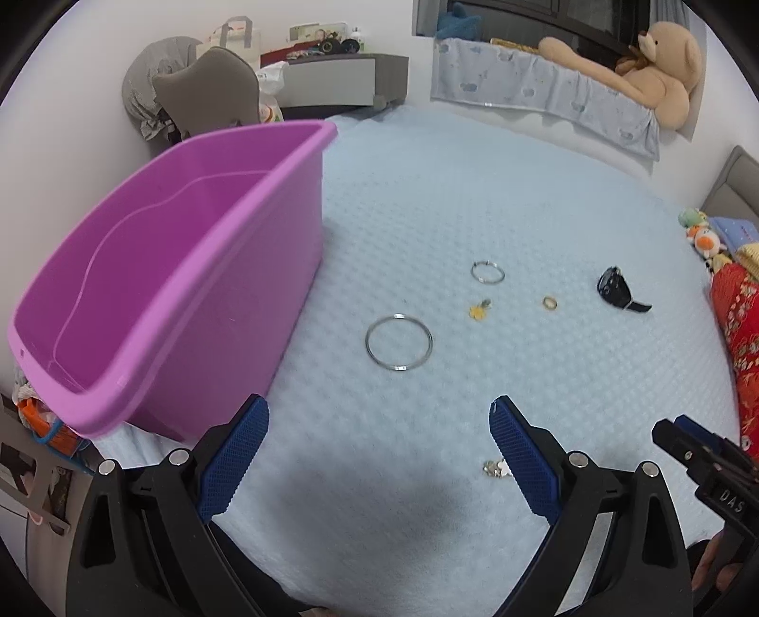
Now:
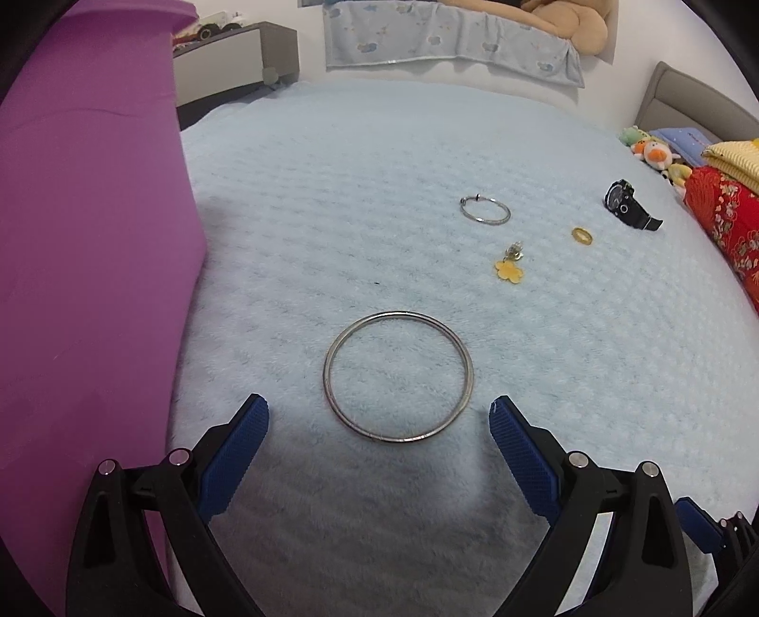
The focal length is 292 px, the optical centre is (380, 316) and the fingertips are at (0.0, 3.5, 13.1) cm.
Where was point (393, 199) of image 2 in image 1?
[433, 254]
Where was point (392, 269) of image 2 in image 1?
[415, 296]
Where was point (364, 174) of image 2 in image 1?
[423, 230]
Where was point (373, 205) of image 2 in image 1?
[420, 255]
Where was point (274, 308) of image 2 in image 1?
[353, 299]
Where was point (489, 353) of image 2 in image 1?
[442, 348]
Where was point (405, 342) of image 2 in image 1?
[407, 331]
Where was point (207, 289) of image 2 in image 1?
[320, 280]
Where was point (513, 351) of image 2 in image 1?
[455, 351]
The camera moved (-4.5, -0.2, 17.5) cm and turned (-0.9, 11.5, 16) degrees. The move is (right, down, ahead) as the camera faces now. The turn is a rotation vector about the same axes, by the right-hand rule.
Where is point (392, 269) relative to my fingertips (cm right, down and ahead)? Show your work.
Match in image 1: (415, 296)
Lens distortion: small
Corrected for the turn = (415, 296) rotated by (0.9, -11.5, -16) degrees = (349, 291)
Parallax in x = 349 - 392 = -43 px
Pixels from centre = 349 - 380 = -31 px
Depth = (focal length × move right - pixels from centre × move ahead) / parallax = (292 × (-4.5) - (-31) × 17.5) / (-43) = (-1314 - (-542.5)) / (-43) = -771.5 / (-43) = 17.9 cm
Right of the camera = (x - centre x) × depth / focal length = (392 - 380) × 17.9 / 292 = 0.7 cm
Down from the camera = (y - centre y) × depth / focal length = (269 - 316) × 17.9 / 292 = -2.9 cm
Offset = (right, down, depth) - fingertips = (0.7, -2.9, 17.9) - (0.0, 3.5, 13.1) = (0.7, -6.4, 4.8) cm
If I closed now, would that point be between the fingertips? no
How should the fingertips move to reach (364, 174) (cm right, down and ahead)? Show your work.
Match in image 1: (423, 230)
Lens distortion: too large to triangulate
Depth ≈ 26.5 cm
Right of the camera ≈ -1.6 cm
Down from the camera ≈ -14.2 cm
Offset = (right, down, depth) - fingertips = (-1.6, -14.2, 26.5) - (0.0, 3.5, 13.1) = (-1.6, -17.7, 13.4) cm
If I closed now, would that point be between the fingertips? no
